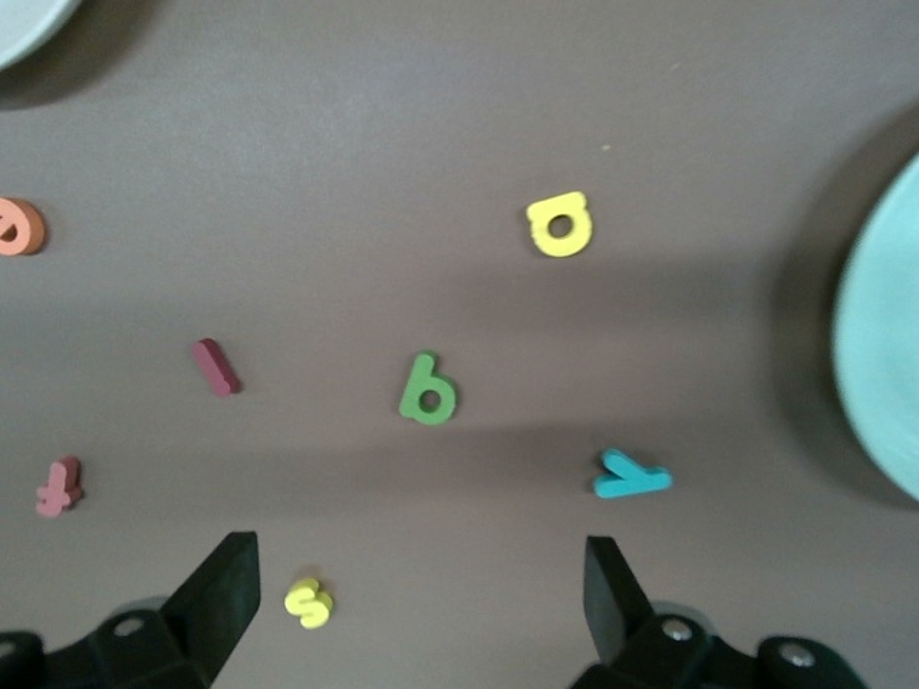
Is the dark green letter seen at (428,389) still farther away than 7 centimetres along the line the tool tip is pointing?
Yes.

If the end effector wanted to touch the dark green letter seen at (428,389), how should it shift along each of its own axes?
0.4 centimetres to the left, 2.9 centimetres up, 9.9 centimetres forward.

